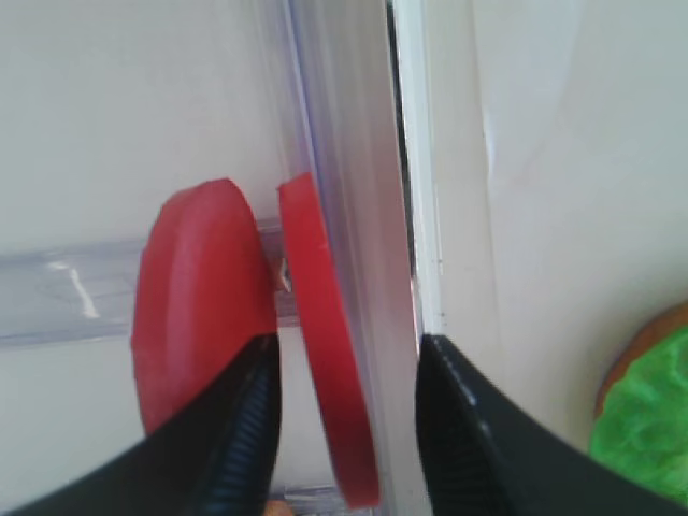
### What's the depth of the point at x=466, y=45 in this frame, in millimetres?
149 millimetres

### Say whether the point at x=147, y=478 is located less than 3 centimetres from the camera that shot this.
no

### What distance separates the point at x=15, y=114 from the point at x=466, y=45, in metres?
0.138 metres

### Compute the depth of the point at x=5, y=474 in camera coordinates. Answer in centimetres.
21.9 centimetres

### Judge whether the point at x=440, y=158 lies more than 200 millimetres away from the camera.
no

